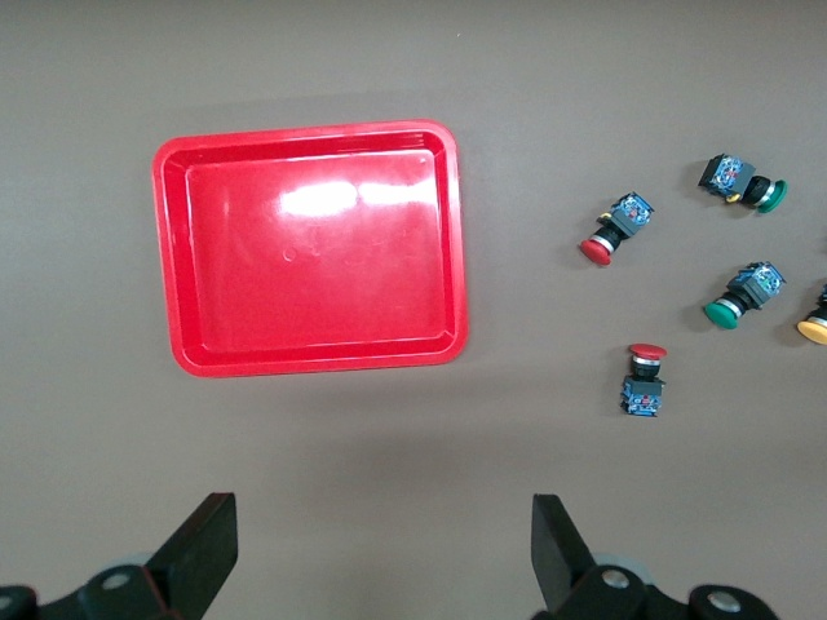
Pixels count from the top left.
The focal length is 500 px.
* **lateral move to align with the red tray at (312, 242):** 11.0 centimetres to the left
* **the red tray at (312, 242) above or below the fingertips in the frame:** above
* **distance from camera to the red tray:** 56.9 centimetres
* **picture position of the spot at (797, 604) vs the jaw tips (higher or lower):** lower
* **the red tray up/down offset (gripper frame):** 11.0 centimetres up
